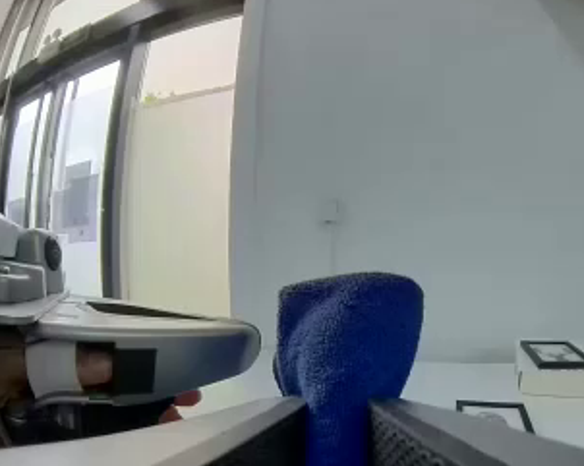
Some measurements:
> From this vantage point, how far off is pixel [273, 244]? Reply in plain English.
Pixel [273, 244] sits 1014 mm from the camera.
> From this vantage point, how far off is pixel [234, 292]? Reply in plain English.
Pixel [234, 292] sits 1030 mm from the camera.
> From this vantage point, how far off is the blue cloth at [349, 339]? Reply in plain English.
The blue cloth at [349, 339] sits 106 mm from the camera.
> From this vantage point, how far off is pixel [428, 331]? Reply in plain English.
Pixel [428, 331] sits 862 mm from the camera.
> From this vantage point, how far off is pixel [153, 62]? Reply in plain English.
Pixel [153, 62] sits 1613 mm from the camera.
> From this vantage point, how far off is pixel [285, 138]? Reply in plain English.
Pixel [285, 138] sits 1014 mm from the camera.
